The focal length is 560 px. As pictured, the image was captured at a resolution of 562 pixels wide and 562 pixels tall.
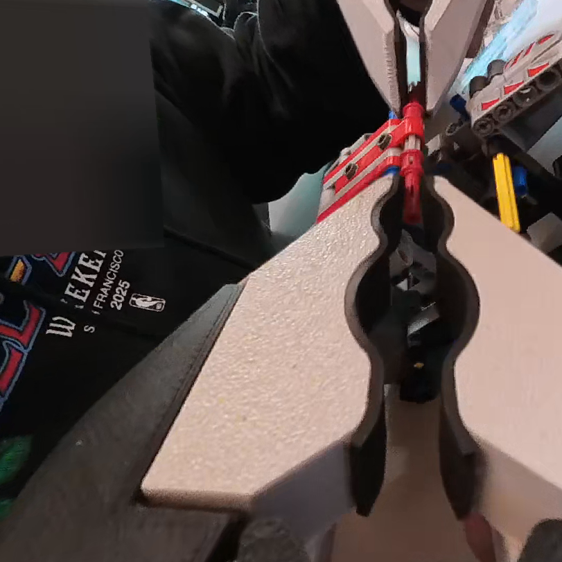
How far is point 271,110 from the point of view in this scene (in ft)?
1.464

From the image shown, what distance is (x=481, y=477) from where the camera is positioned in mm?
69

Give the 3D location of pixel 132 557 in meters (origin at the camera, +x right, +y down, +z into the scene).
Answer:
(-0.014, 0.028, 0.066)

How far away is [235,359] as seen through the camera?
0.280 ft

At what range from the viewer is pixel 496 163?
0.155 meters

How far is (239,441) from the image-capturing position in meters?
0.074

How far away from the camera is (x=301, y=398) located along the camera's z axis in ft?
0.255

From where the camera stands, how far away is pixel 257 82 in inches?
17.47

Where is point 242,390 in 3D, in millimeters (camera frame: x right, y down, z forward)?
(-4, 14, 81)

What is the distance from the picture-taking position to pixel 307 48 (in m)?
0.357

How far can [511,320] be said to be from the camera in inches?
3.23
